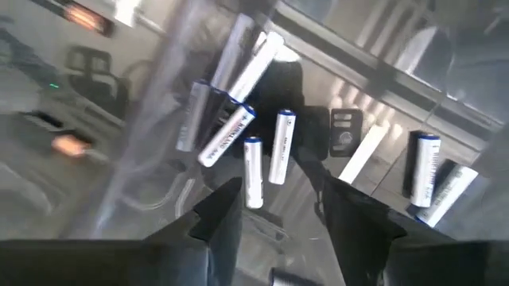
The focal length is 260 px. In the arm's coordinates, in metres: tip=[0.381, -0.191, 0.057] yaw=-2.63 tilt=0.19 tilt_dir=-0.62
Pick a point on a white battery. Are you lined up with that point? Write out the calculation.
White battery: at (285, 123)
Spot straight below the gripper: (283, 159)
Gap right in the picture ~ 0.000 m
Gap up in the picture ~ 0.023 m
Picture right, in the arm's axes = (cos(yaw), sin(yaw)) = (cos(-2.63), sin(-2.63)) = (-0.872, -0.490)
Picture up, in the arm's axes = (-sin(yaw), cos(yaw)) = (0.490, -0.872)
Move = gap right * picture right + gap up * picture up = 0.000 * (-0.872, -0.490) + 0.023 * (0.490, -0.872) = (0.011, -0.020) m
Target = tip + move = (0.381, -0.191) + (0.011, -0.020) = (0.392, -0.211) m
Length of the move = sqrt(0.011**2 + (-0.020)**2) = 0.023 m
Lined up (within 0.02 m)? 0.023 >= 0.02, so no
